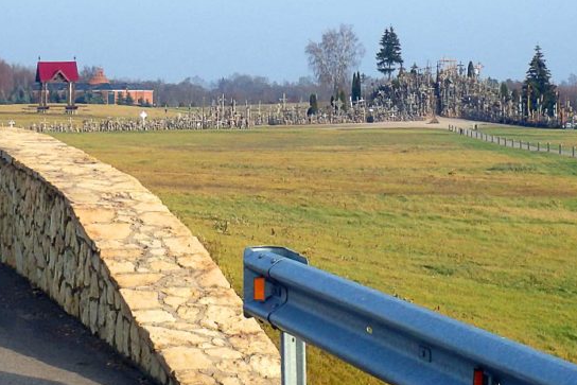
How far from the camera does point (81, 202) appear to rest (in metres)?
9.66

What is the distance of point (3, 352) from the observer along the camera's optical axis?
8.40m

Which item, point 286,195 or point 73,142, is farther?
point 73,142

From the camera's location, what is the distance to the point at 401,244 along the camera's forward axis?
78.8 feet

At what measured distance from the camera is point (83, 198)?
9.78 m

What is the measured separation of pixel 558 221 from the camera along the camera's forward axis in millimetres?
30892

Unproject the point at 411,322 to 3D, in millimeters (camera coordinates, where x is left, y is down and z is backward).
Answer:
(-501, 533, -4928)

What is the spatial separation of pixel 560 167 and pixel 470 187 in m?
13.8

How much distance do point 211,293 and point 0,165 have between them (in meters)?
4.40

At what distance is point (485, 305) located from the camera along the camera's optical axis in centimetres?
1678

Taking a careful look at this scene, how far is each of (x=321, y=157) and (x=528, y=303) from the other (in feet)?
147

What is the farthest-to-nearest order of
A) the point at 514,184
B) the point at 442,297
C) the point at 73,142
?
the point at 73,142 > the point at 514,184 > the point at 442,297

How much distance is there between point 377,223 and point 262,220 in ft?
10.8

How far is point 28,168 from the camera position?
430 inches

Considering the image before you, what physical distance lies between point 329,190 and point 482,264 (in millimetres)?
17364

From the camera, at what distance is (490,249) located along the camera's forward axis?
79.9 feet

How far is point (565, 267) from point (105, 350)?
1514 centimetres

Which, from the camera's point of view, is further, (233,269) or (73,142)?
(73,142)

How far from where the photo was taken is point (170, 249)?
30.0 ft

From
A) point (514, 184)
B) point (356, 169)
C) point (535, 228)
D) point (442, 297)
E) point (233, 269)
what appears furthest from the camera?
point (356, 169)

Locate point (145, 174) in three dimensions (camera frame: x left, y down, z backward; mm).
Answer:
(5469, -691, -46423)

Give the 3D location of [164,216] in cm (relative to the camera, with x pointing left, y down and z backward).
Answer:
(101, 20, -994)

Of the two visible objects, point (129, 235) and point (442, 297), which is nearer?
point (129, 235)
